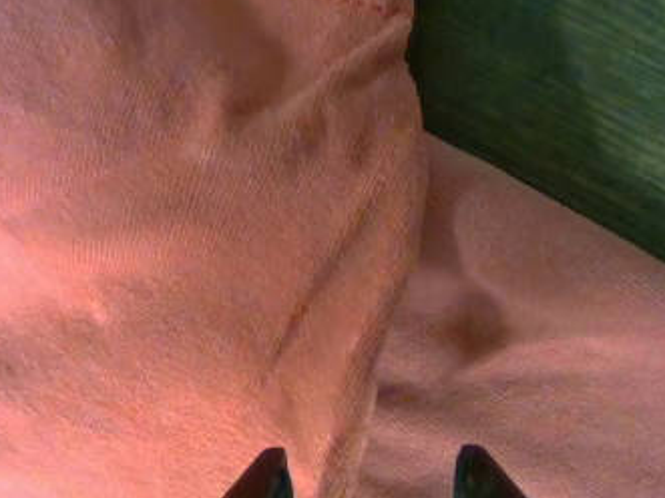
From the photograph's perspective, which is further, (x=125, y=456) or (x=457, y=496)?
(x=125, y=456)

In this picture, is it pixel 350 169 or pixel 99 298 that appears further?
pixel 99 298

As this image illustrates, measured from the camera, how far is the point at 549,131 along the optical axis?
0.370 ft

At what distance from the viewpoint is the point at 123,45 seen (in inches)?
3.86

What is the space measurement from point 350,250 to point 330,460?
3.5 cm

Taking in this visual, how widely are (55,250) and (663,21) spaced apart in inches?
4.33

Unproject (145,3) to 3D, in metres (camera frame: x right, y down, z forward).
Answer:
(-0.028, -0.037, 0.100)

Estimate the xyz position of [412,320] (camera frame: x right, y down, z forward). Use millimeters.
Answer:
(13, 12, 107)

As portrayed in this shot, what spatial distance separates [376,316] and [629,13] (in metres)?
0.07

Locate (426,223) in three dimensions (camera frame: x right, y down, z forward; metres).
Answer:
(0.015, -0.004, 0.100)

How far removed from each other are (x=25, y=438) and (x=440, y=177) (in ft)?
0.29

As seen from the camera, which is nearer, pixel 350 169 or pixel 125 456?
pixel 350 169

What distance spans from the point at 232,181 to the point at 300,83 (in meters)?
0.02

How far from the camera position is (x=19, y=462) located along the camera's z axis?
0.404 ft

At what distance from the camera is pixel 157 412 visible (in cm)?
11.5

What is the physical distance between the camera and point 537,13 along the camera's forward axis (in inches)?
4.35

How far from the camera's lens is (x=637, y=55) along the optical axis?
107mm

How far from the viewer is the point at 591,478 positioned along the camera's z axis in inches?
4.34

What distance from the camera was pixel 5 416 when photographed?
12.1 centimetres

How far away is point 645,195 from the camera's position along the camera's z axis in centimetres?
11.0
